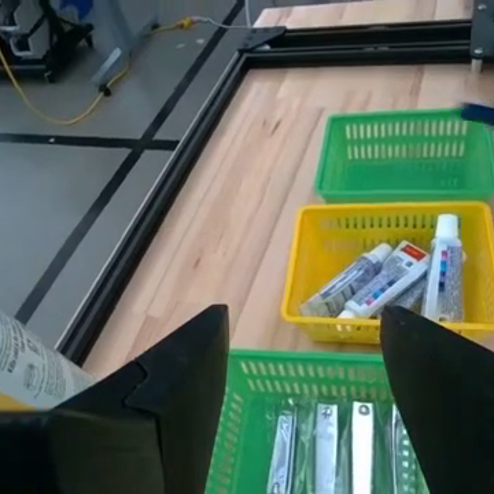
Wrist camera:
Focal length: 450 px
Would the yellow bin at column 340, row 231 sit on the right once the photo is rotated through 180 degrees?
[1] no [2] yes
1
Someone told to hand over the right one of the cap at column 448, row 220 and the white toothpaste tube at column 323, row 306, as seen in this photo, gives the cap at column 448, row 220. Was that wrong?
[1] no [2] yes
1
